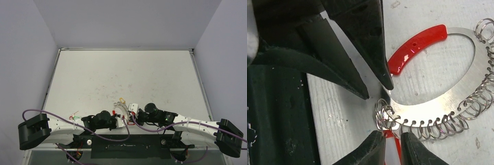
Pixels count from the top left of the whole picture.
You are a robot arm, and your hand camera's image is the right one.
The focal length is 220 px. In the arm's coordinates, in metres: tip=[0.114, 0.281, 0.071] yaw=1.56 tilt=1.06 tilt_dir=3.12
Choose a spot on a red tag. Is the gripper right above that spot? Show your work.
Red tag: at (392, 160)
Going straight down, the gripper lands at: (391, 141)
Gap right in the picture: about 0.000 m
Gap up in the picture: about -0.019 m
Picture right, in the arm's axes = (cos(yaw), sin(yaw)) = (cos(1.56), sin(1.56)) = (0.011, 1.000)
Picture up, in the arm's axes = (-sin(yaw), cos(yaw)) = (-1.000, 0.011)
Move = gap right * picture right + gap up * picture up = 0.000 * (0.011, 1.000) + (-0.019) * (-1.000, 0.011) = (0.019, 0.000) m
New position = tip + move = (0.114, 0.281) + (0.019, 0.000) = (0.133, 0.281) m
Length of the move = sqrt(0.019^2 + 0.000^2) = 0.019 m
Lined up (within 0.02 m)? 0.019 < 0.02, so yes
